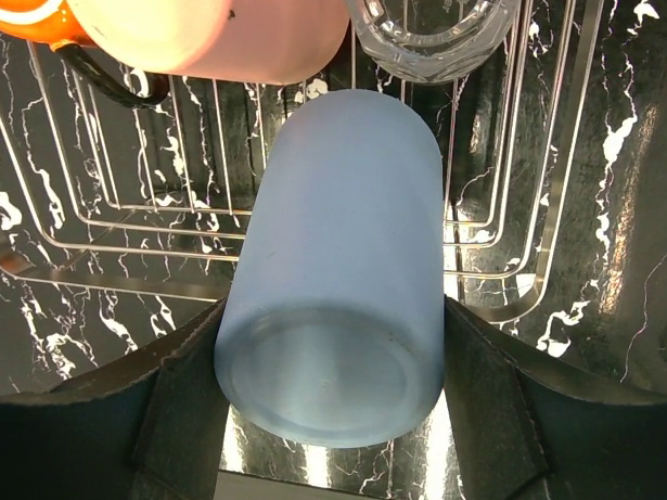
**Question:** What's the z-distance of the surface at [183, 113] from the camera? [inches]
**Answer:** Roughly 12.2 in.

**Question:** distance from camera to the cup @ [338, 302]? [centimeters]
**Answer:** Roughly 9.6 cm.

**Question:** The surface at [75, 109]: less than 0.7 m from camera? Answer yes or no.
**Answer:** Yes.

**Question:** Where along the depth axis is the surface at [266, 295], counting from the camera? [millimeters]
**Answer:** Roughly 100 mm.

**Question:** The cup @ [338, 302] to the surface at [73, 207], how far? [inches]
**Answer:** Roughly 13.9 in.

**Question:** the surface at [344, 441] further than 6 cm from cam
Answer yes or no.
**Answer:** Yes.

